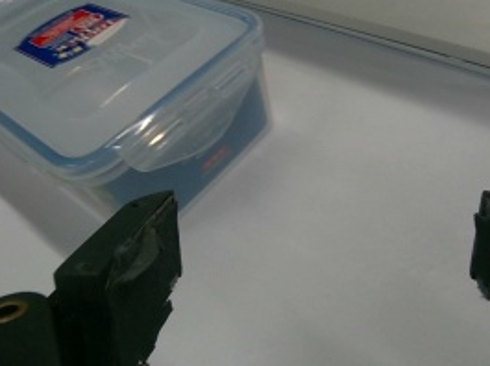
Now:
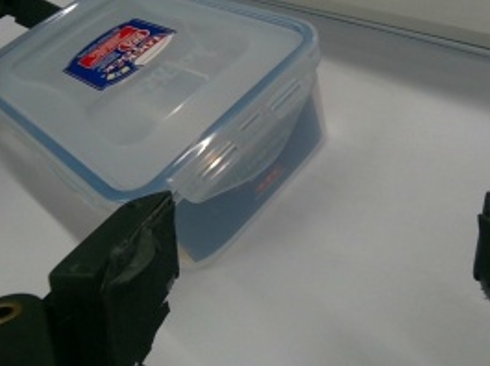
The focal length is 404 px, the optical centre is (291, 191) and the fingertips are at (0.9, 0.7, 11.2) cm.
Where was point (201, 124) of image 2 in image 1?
[149, 100]
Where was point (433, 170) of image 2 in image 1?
[371, 156]
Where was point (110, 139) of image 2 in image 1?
[59, 112]
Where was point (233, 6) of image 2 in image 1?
out of view
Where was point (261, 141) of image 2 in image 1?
[207, 118]
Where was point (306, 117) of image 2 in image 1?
[251, 99]
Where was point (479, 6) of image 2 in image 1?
[414, 10]
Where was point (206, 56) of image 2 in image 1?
[156, 39]
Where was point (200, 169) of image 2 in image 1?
[147, 139]
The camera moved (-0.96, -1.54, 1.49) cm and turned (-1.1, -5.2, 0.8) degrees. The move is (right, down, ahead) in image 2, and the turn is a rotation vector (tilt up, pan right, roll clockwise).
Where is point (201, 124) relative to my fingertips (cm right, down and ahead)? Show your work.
Same point in image 1: (149, 100)
Lens distortion: small
With the camera's turn undone = (149, 100) rotated by (1.1, 5.2, -0.8) degrees = (187, 96)
Parallax in y = 96 - 124 = -28 px
Pixels from centre = 96 - 191 = -95 px
Depth = (focal length * move down - pixels from centre * move ahead) / parallax = (404 * (-1.54) - (-95) * 1.49) / (-28) = (-622.16 - (-141.55)) / (-28) = -480.61 / (-28) = 17.2 cm
Right of the camera = (x - centre x) * depth / focal length = (201 - 291) * 17.2 / 404 = -3.8 cm
Down from the camera = (y - centre y) * depth / focal length = (124 - 191) * 17.2 / 404 = -2.9 cm
From the fingertips = (right, down, depth) - fingertips = (-3.8, -2.9, 17.2) - (0.9, 0.7, 11.2) = (-4.7, -3.6, 6.0) cm
If I closed now, would that point be between the fingertips? no
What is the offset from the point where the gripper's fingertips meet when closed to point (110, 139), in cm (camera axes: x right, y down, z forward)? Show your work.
Same point in image 1: (59, 112)
Lens distortion: small
With the camera's turn undone = (59, 112) rotated by (1.1, 5.2, -0.8) degrees = (104, 111)
Parallax in y = 111 - 139 = -28 px
Pixels from centre = 111 - 191 = -80 px
Depth = (focal length * move down - pixels from centre * move ahead) / parallax = (404 * (-1.54) - (-80) * 1.49) / (-28) = (-622.16 - (-119.2)) / (-28) = -502.96 / (-28) = 18.0 cm
Right of the camera = (x - centre x) * depth / focal length = (110 - 291) * 18.0 / 404 = -8.1 cm
Down from the camera = (y - centre y) * depth / focal length = (139 - 191) * 18.0 / 404 = -2.3 cm
From the fingertips = (right, down, depth) - fingertips = (-8.1, -2.3, 18.0) - (0.9, 0.7, 11.2) = (-9.0, -3.0, 6.8) cm
If I closed now, would that point be between the fingertips? no
